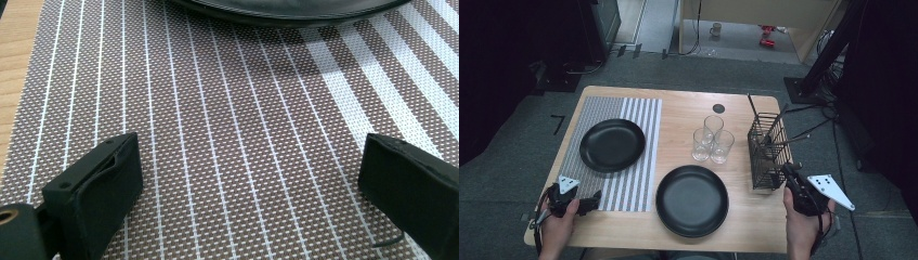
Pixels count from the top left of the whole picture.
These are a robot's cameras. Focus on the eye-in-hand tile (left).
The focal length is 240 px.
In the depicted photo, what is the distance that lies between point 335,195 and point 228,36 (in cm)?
10.1

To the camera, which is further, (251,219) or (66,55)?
(66,55)

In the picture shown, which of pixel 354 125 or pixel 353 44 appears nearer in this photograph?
pixel 354 125

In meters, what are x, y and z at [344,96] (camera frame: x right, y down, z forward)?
(0.058, -0.017, 0.117)

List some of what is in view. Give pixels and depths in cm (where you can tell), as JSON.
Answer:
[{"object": "plate", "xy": [287, 11]}, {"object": "placemat", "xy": [228, 125], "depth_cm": 10.9}]

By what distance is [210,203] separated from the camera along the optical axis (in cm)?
9.3

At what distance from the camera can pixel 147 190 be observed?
0.314 feet

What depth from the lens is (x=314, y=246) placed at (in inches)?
3.39

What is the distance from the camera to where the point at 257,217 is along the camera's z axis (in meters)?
0.09

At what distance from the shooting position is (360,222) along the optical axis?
0.294 feet

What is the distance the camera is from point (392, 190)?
7.2 centimetres

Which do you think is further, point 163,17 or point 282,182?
point 163,17

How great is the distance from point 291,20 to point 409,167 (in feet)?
0.24

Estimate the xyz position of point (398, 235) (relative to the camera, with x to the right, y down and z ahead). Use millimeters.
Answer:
(64, 40, 88)

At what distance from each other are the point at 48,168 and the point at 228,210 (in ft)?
0.26

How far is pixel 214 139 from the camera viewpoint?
0.11 metres

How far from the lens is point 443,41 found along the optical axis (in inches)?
5.28

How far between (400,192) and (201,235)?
68 mm
